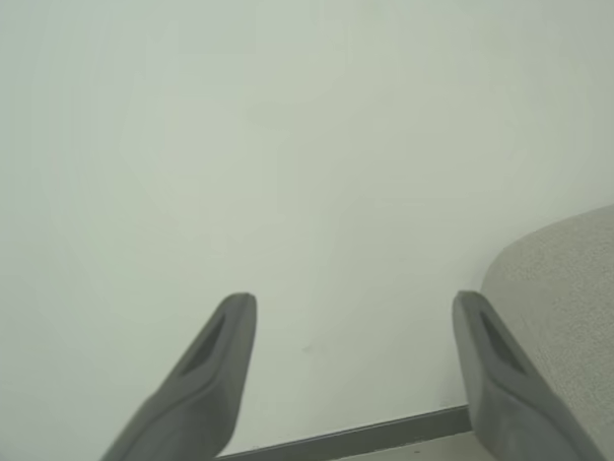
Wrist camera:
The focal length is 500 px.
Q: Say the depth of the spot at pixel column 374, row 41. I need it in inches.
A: Roughly 21.3 inches.
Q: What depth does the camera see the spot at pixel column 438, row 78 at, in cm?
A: Roughly 54.3 centimeters.
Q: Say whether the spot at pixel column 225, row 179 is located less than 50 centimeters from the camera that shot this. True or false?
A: False.
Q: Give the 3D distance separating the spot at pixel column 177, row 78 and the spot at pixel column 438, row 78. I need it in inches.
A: Roughly 11.3 inches.
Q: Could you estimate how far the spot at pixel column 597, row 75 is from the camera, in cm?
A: Roughly 50.9 centimeters.
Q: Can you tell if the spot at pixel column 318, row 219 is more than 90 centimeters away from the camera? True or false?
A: False.
